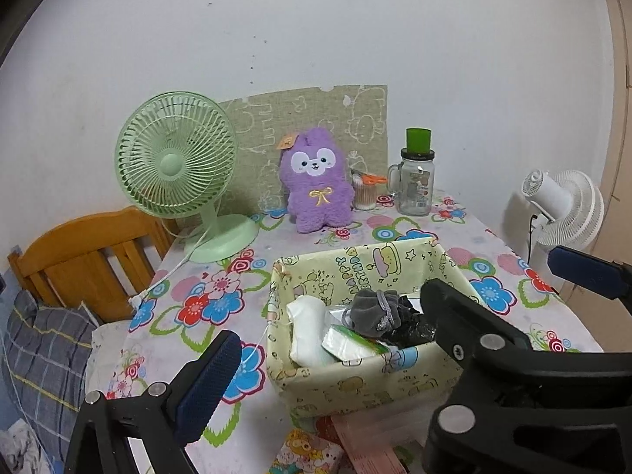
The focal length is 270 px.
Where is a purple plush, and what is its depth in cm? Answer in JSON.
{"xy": [317, 187], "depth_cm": 50.7}
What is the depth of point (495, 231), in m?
0.839
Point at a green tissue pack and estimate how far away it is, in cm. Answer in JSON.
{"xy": [352, 344], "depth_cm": 22.9}
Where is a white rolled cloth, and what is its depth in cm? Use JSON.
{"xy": [306, 335], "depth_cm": 24.3}
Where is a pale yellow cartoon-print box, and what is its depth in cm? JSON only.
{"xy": [361, 383], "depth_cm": 19.1}
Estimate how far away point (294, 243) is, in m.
0.508
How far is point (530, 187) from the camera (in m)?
0.618
